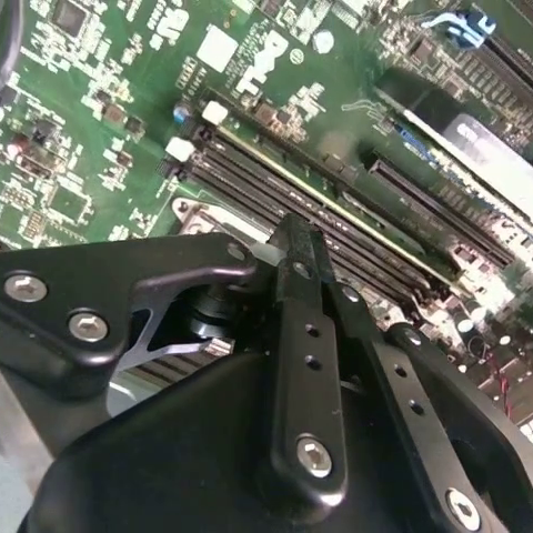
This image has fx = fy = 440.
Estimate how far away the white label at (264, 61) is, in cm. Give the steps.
Physical size ≈ 2.5 cm
Edge pixels: (247, 91), (281, 35)
Size in the image = √((281 − 247)² + (91 − 35)²) = 66 px
Depth = focal length × physical size / size in the image = 440 × 2.5 / 66 = 16.7 cm
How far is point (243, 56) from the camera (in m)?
0.18
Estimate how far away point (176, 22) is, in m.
0.17
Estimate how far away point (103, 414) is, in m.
0.07
